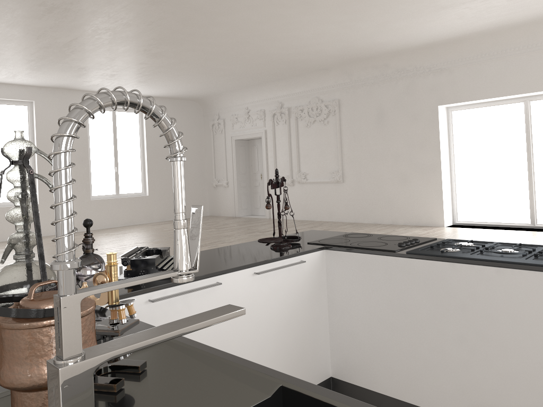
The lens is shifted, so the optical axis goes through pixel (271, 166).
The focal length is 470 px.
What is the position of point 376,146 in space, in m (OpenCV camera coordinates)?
(2.49, -0.46, 11.11)

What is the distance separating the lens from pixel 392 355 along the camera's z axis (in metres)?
2.52

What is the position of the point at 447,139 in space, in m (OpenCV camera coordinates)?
(3.87, -0.58, 10.30)

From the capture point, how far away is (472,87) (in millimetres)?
9520

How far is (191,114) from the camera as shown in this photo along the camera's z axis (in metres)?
15.3

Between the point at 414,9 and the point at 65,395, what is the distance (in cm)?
787

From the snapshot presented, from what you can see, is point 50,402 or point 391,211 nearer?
point 50,402

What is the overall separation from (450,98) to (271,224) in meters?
5.27

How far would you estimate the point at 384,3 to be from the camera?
7.11m

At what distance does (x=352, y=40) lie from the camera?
29.7 feet

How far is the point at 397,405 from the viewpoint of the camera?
2516 mm

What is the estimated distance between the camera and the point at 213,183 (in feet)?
50.4

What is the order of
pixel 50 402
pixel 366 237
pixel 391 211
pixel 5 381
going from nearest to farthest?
pixel 50 402, pixel 5 381, pixel 366 237, pixel 391 211

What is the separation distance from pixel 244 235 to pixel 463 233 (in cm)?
443

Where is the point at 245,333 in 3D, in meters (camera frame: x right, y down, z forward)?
(-0.13, 0.84, 2.35)

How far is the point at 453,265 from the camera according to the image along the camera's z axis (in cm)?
228

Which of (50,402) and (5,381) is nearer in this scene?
(50,402)

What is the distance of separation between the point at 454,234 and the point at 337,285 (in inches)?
270

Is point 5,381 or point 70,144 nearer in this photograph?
point 70,144

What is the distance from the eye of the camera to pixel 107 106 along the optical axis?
0.57 m

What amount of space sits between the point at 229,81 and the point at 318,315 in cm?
1036

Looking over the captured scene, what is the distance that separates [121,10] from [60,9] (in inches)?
32.9

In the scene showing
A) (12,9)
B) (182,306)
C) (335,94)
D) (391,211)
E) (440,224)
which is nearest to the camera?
(182,306)
